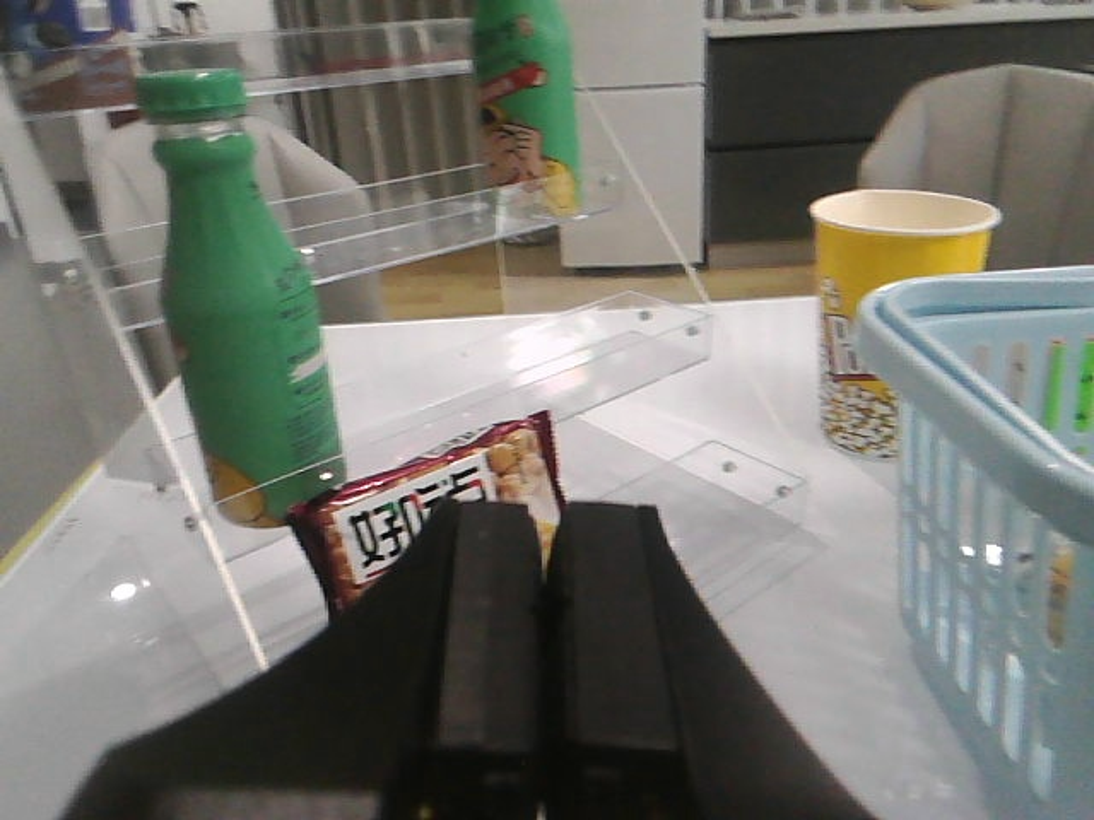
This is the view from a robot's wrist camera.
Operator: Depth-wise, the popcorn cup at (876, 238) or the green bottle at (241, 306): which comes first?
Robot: the green bottle
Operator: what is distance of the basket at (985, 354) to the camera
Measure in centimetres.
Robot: 42.3 cm
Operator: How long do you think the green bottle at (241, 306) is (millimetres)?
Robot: 190 mm
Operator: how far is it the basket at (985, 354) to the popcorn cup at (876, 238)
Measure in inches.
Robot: 5.8 in
